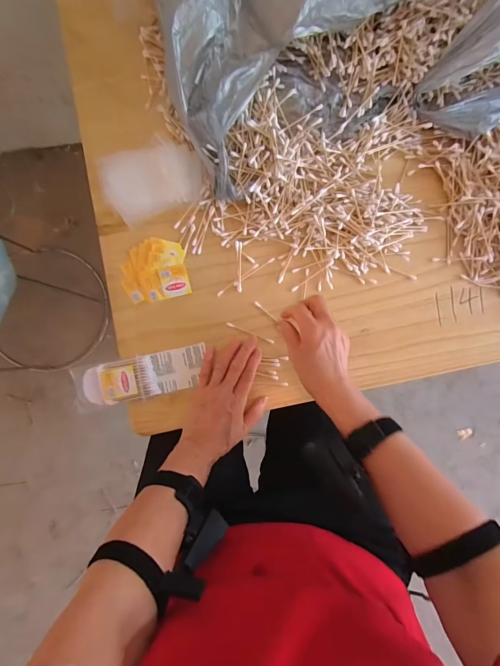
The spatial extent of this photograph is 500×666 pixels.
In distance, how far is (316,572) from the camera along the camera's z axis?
347mm

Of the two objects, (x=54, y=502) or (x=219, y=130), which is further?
(x=54, y=502)

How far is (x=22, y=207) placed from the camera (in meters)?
0.89

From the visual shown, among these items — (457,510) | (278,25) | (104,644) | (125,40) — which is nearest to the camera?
(104,644)

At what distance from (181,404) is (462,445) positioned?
870mm

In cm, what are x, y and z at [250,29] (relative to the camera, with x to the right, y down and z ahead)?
(0.1, -37.7, 42.6)

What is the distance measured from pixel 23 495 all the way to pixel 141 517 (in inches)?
32.62

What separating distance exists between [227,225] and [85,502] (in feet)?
2.87

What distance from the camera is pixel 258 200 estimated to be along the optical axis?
0.47 metres

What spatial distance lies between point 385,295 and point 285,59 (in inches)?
13.57

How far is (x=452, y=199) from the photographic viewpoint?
0.49 m

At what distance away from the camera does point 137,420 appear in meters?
0.47

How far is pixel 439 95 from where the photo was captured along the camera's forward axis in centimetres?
47.6

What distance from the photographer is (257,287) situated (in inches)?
18.85

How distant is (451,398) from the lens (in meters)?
0.97

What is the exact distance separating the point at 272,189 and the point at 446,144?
25.9cm

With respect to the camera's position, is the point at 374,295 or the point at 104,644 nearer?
the point at 104,644

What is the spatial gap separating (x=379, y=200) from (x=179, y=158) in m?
0.28

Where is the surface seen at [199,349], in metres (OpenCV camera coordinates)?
(-0.071, 0.022, 0.475)

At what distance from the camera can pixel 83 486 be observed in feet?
3.09

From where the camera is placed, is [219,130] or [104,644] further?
[219,130]

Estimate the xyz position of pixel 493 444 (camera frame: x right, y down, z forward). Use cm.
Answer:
(68.2, 31.1, 95.9)

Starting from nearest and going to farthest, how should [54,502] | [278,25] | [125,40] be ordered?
[278,25]
[125,40]
[54,502]
